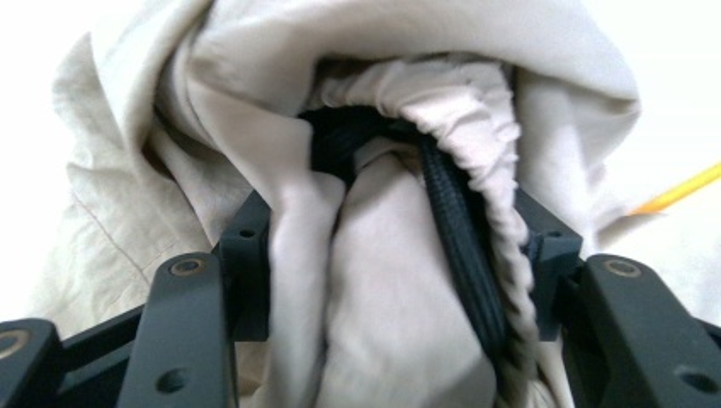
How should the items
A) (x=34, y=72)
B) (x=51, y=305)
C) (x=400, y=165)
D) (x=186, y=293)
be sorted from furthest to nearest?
(x=34, y=72), (x=51, y=305), (x=400, y=165), (x=186, y=293)

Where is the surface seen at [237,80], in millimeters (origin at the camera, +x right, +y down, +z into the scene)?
(-23, -23, 68)

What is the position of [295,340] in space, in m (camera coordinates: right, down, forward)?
(-0.012, 0.025, 0.067)

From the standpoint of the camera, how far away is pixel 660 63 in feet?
0.64

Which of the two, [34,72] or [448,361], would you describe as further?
[34,72]

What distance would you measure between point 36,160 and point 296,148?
0.427 ft

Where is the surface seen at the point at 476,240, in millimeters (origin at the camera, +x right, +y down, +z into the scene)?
(23, 7, 73)

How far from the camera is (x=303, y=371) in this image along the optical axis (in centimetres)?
6.6

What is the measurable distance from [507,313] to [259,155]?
0.06 m

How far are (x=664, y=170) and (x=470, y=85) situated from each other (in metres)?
0.16

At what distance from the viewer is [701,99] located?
19.2cm

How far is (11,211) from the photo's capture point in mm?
137

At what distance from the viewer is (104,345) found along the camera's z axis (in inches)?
2.51

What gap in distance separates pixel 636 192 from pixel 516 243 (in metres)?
0.14

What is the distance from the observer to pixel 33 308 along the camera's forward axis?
0.13 m

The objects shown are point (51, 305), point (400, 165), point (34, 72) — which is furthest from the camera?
point (34, 72)

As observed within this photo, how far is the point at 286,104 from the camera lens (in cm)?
7.5

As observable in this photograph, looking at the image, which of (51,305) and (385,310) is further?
(51,305)

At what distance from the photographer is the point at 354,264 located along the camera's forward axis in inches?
2.83

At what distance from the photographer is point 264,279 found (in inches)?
2.93

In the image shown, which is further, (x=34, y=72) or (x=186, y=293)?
(x=34, y=72)

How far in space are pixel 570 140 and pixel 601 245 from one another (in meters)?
0.10

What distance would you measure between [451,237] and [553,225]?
0.073 ft
